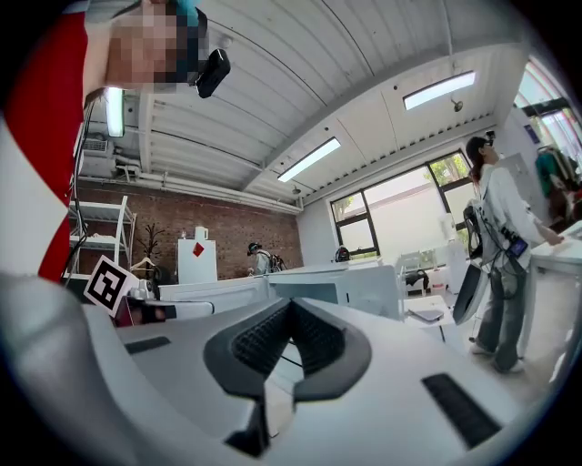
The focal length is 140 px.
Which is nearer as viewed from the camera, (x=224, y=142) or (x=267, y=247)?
(x=224, y=142)

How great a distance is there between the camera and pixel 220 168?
7.057 feet

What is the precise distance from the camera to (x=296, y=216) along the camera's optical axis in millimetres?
4014

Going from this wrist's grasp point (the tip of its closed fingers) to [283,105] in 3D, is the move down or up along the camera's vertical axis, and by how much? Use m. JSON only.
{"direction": "up", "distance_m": 1.518}

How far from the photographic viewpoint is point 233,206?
2706mm

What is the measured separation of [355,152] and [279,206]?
1953 mm

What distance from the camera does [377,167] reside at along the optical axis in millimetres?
2366

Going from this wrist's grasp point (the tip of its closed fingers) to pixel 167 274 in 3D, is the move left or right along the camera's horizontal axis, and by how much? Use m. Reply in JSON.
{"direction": "left", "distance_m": 1.278}

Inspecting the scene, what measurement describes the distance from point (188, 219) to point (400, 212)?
3956 millimetres

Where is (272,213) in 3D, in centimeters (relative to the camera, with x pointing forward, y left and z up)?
(341.5, 46.9, 42.3)

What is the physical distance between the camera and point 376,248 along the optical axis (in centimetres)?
256.3

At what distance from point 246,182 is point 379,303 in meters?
2.770

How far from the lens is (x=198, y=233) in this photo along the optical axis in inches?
66.70

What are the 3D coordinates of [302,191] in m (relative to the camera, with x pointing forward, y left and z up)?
(3.377, -0.288, 0.975)

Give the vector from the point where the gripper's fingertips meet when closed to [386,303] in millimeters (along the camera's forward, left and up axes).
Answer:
(70, -158, -63)

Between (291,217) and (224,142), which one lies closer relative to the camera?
(224,142)

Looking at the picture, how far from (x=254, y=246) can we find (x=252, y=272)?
2.556 feet

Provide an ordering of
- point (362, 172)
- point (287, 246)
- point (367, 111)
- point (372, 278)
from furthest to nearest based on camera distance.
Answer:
point (287, 246)
point (362, 172)
point (367, 111)
point (372, 278)

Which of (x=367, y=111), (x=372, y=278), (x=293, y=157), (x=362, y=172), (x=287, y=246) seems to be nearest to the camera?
(x=372, y=278)

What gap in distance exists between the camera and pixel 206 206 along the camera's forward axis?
2313 millimetres

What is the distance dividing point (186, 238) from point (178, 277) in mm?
859

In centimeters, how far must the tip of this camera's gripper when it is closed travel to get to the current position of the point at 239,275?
264.2

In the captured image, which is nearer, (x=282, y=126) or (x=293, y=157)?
(x=282, y=126)

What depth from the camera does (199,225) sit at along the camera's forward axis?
2149 millimetres

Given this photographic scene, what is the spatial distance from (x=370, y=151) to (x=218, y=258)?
3.385 meters

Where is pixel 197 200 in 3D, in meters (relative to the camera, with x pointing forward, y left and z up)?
(2.203, 1.707, 0.541)

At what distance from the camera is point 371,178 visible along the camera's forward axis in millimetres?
2541
